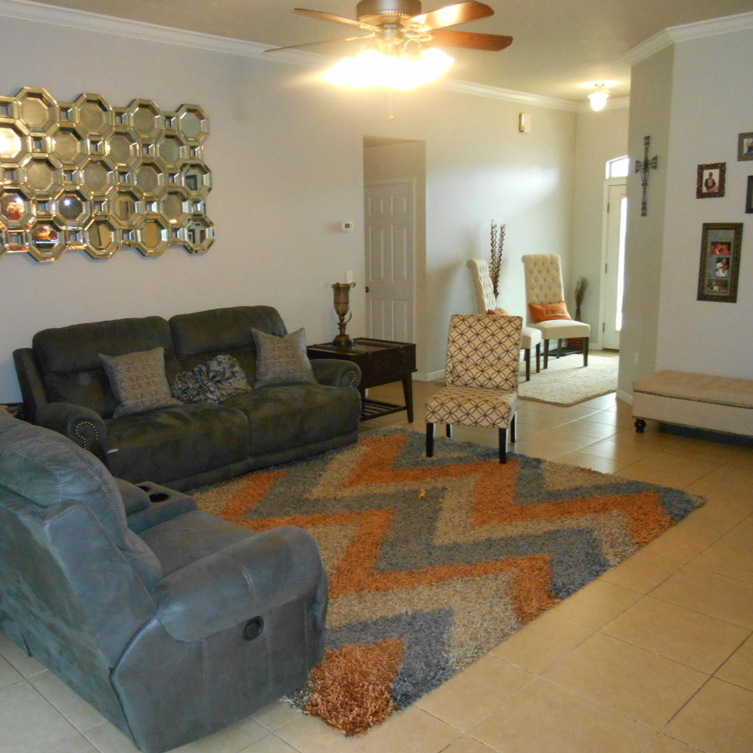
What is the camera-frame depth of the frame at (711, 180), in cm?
563.2
